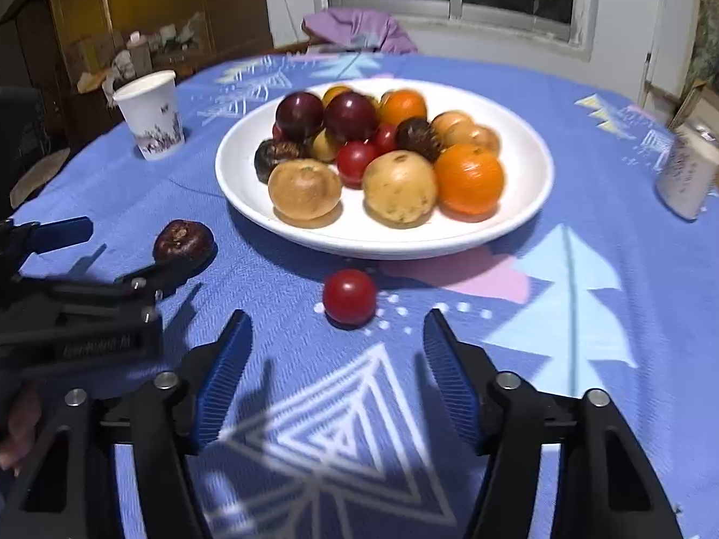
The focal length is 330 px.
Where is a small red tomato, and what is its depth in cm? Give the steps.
Position in the image: (349, 297)
Endpoints: (349, 268), (349, 329)
Size in the image = 329 - 268 = 61 px
True size: about 3.0 cm
Distance from the camera = focal length * true size / size in the image = 330 * 3.0 / 61 = 16.2 cm
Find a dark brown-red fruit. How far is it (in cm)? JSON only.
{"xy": [184, 241], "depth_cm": 18.7}
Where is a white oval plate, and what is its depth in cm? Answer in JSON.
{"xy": [526, 165], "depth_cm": 22.2}
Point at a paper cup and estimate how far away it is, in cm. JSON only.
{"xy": [152, 114], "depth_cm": 28.3}
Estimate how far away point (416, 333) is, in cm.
15.7
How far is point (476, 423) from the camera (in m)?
0.066
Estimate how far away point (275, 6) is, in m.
1.211
